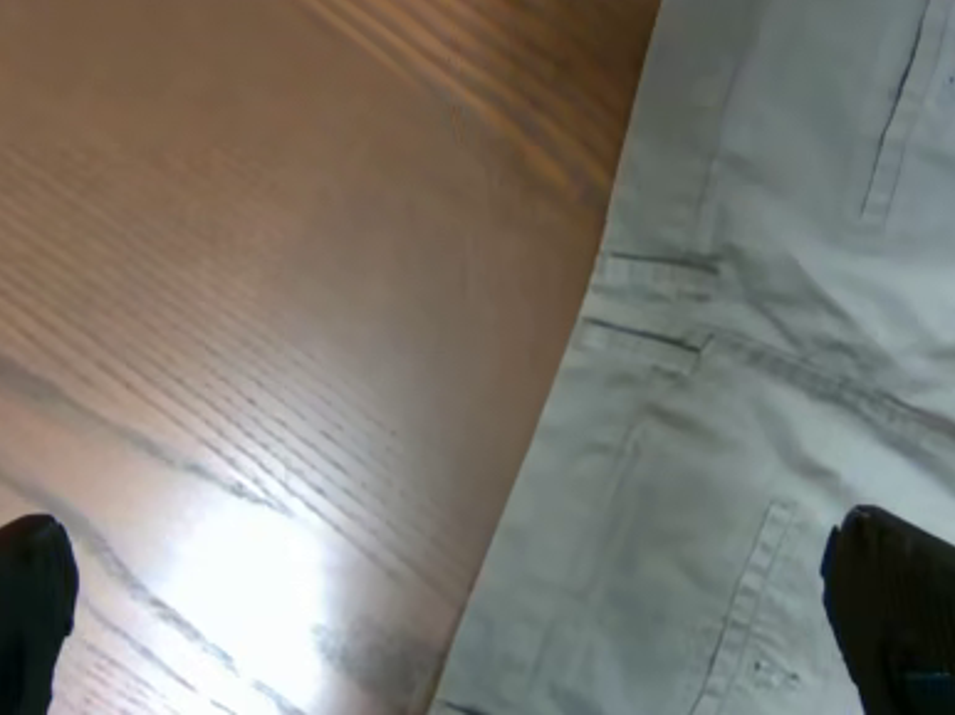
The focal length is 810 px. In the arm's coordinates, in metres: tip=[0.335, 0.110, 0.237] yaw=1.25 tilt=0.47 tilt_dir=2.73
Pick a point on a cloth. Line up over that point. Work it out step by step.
Cloth: at (909, 317)
Where the gripper would land: (419, 355)
Offset right in the picture ≈ 0.214 m
Offset up in the picture ≈ 0.018 m
Picture right, in the arm's axes = (cos(yaw), sin(yaw)) = (cos(1.25), sin(1.25)) = (0.315, 0.949)
Picture up, in the arm's axes = (-sin(yaw), cos(yaw)) = (-0.949, 0.315)
Move = offset right × picture right + offset up × picture up = 0.214 × (0.315, 0.949) + 0.018 × (-0.949, 0.315) = (0.050, 0.209) m
New position = tip + move = (0.335, 0.110) + (0.050, 0.209) = (0.385, 0.319) m
Length of the move = √(0.050² + 0.209²) = 0.215 m
Lined up before moving (within 0.02 m)? 0.215 ≥ 0.02, so no
